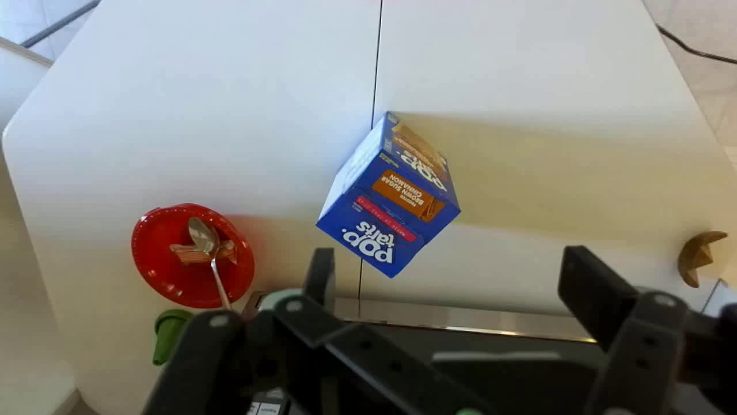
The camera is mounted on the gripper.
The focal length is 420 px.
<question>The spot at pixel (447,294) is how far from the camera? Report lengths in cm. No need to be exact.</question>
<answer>approx. 56 centimetres</answer>
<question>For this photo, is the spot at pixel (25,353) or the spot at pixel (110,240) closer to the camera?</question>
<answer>the spot at pixel (110,240)</answer>
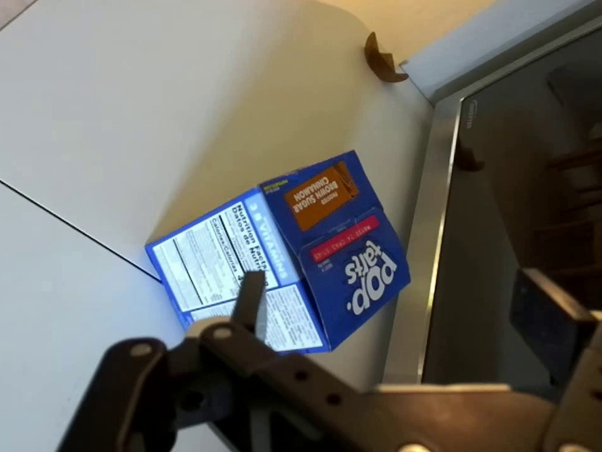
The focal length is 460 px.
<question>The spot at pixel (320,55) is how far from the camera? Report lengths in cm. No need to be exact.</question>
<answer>approx. 52 centimetres</answer>
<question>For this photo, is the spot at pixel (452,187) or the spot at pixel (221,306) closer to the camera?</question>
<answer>the spot at pixel (221,306)</answer>
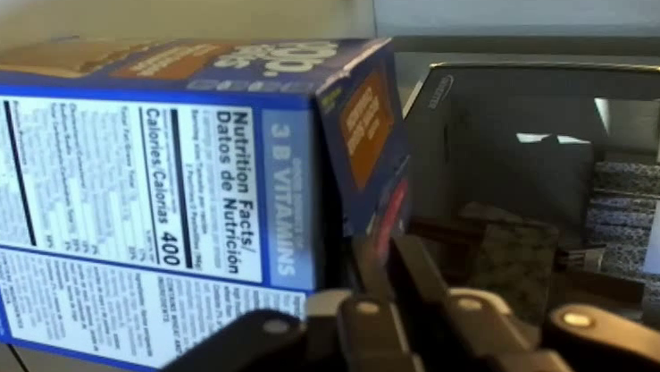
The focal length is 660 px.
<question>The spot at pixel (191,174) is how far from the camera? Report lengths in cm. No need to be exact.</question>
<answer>approx. 17 centimetres</answer>
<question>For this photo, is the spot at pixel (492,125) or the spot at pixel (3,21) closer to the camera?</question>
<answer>the spot at pixel (3,21)</answer>
